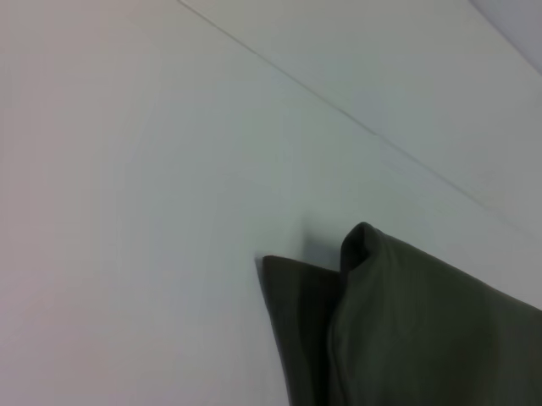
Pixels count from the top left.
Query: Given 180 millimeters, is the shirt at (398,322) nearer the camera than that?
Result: Nope
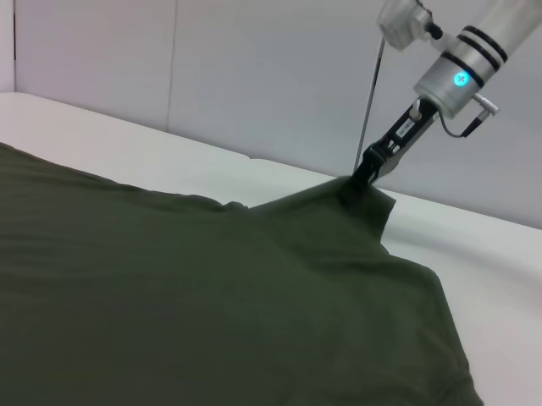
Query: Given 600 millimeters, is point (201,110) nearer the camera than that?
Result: Nope
